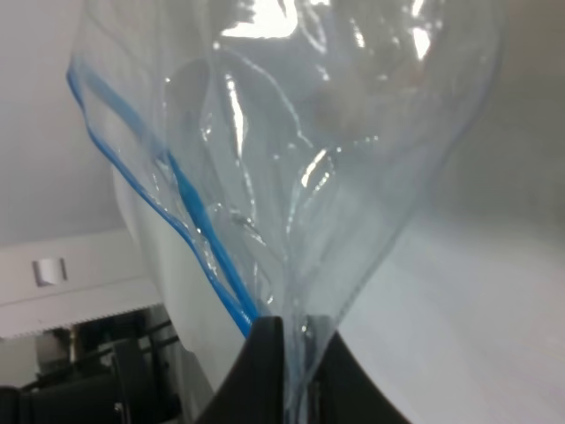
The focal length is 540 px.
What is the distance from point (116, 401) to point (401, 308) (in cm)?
36.9

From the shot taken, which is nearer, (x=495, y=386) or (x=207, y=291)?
(x=495, y=386)

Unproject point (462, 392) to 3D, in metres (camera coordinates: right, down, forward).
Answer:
(0.049, 0.049, 0.148)

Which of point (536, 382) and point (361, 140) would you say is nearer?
point (536, 382)

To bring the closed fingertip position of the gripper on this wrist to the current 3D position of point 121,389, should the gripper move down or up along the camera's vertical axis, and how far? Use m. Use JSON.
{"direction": "down", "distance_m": 0.122}

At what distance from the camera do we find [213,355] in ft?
0.32

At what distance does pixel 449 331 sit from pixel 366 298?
0.04m

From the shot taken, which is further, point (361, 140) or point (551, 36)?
point (361, 140)

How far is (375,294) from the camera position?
178 millimetres

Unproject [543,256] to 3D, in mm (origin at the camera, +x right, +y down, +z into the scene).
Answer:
(55, 9, 116)

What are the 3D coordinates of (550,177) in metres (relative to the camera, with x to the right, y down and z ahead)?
(0.054, -0.007, 0.110)

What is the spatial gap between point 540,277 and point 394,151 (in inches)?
2.26

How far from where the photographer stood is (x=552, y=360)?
119mm

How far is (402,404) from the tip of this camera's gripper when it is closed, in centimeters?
3.9

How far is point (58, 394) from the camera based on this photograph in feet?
1.50

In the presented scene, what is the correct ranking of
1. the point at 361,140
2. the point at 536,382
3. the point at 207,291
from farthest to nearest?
the point at 207,291
the point at 361,140
the point at 536,382

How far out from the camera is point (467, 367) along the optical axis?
0.476 ft

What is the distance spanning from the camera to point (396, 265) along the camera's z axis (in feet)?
0.54

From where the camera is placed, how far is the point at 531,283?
120 mm

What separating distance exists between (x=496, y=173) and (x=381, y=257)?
57mm

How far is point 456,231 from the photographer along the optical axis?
0.14 metres

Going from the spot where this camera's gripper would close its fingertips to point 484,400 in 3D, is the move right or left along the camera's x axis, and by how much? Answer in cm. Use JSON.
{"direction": "right", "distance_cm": 4.9}

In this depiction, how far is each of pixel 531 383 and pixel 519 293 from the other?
0.070ft

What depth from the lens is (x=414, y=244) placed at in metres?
0.15

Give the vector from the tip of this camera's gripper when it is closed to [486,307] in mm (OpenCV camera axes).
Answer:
(48, -6, 14)

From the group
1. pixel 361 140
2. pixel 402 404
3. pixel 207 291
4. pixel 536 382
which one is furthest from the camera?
pixel 207 291
